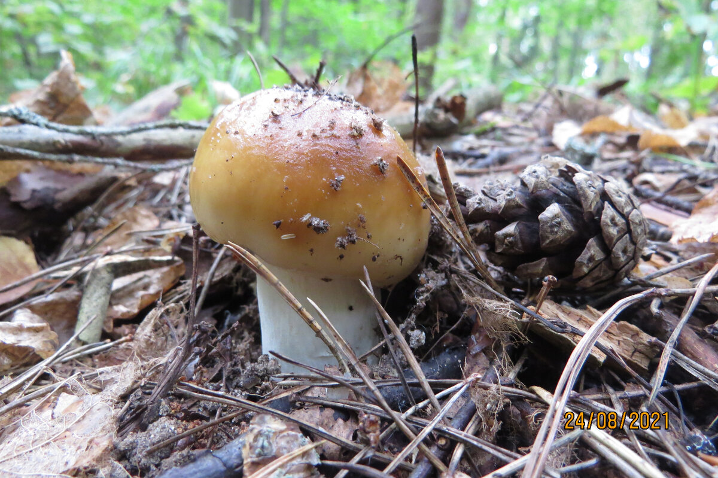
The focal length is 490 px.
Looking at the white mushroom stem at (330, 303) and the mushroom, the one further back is the white mushroom stem.
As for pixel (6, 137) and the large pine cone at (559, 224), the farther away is pixel (6, 137).
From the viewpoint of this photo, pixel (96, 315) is 0.149 metres away.
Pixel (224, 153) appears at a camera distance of 0.116 metres.
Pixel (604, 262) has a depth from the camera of 0.121 metres.
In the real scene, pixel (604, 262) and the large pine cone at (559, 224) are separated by 0.015 metres, point to point.
